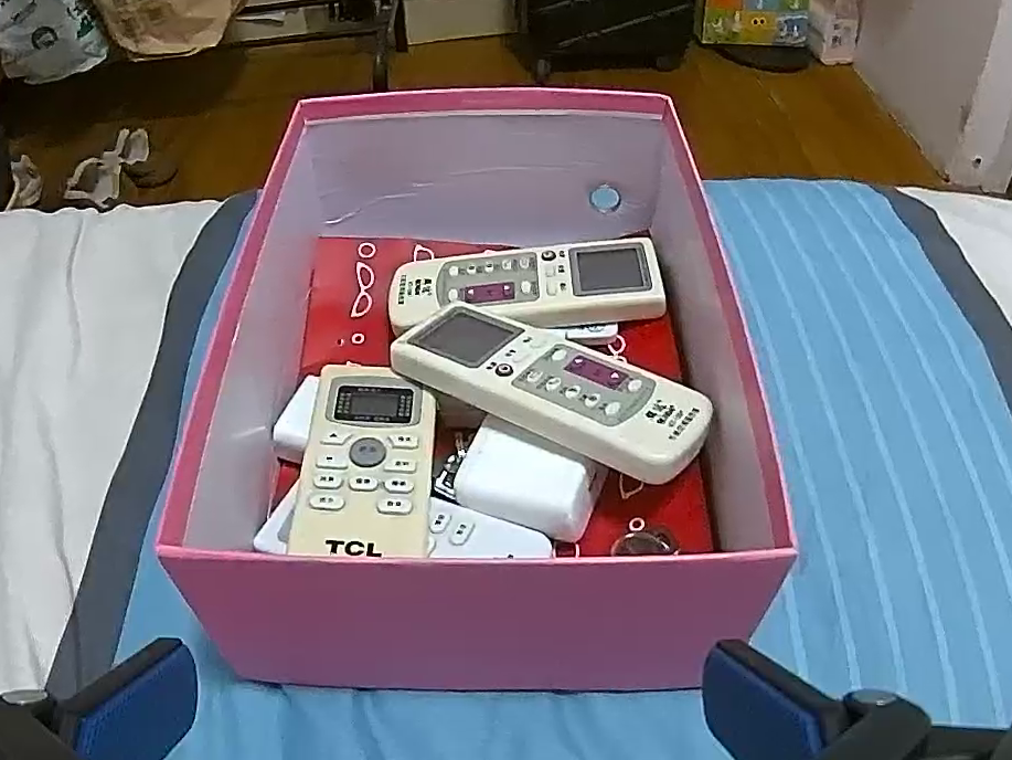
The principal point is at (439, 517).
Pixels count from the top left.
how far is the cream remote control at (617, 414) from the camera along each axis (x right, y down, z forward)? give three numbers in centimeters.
7.3, -1.9, 33.7
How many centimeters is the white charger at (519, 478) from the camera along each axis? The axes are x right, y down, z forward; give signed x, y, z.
3.4, 0.8, 35.5
